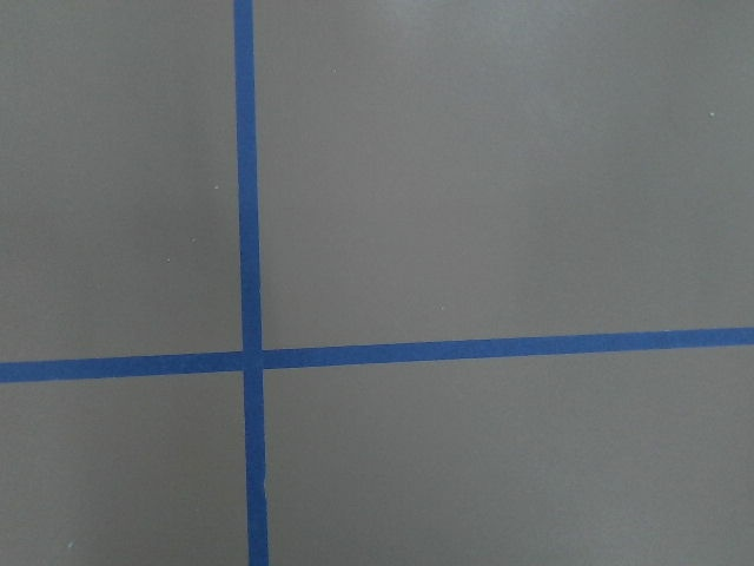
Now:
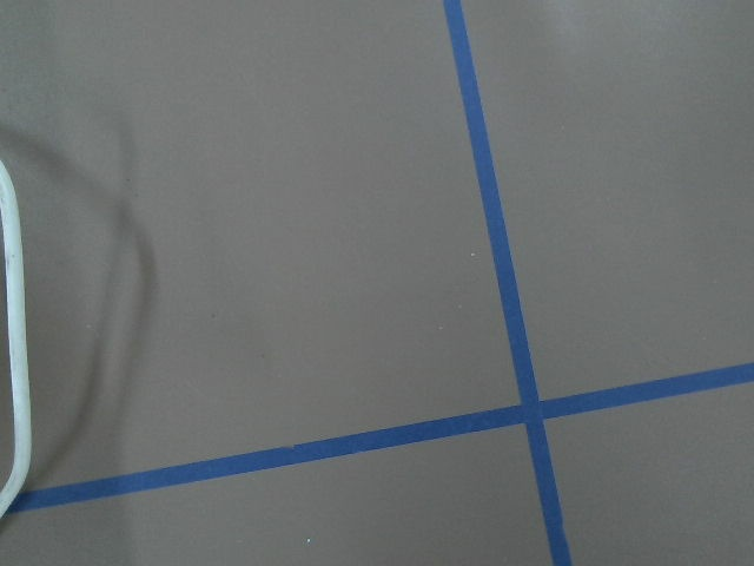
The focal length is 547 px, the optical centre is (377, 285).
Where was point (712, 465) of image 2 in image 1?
[429, 437]
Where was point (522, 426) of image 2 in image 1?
[239, 373]
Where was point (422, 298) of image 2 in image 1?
[153, 225]
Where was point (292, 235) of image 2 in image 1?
[19, 135]
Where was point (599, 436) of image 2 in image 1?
[318, 394]
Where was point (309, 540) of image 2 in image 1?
out of view
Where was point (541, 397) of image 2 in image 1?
[264, 346]
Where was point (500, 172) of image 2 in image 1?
[260, 106]
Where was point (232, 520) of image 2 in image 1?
out of view
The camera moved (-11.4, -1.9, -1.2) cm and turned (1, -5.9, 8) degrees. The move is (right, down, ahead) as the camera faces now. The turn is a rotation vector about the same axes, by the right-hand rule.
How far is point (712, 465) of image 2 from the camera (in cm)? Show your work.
In image 1: (429, 437)
Lens distortion: small
With the camera's turn undone = (429, 437) rotated by (-1, 5.9, -8) degrees = (509, 437)
Parallax in x = 509 - 712 = -203 px
Pixels from centre = 509 - 377 = 132 px
Depth = (focal length * move right - pixels from centre * move ahead) / parallax = (547 * (-11.4) - 132 * (-1.2)) / (-203) = (-6235.8 - (-158.4)) / (-203) = -6077.4 / (-203) = 29.9 cm
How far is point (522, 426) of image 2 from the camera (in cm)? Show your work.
In image 1: (239, 373)
Lens distortion: small
With the camera's turn undone = (239, 373) rotated by (-1, 5.9, -8) degrees = (311, 395)
Parallax in x = 311 - 522 = -211 px
Pixels from centre = 311 - 377 = -66 px
Depth = (focal length * move right - pixels from centre * move ahead) / parallax = (547 * (-11.4) - (-66) * (-1.2)) / (-211) = (-6235.8 - 79.2) / (-211) = -6315 / (-211) = 29.9 cm
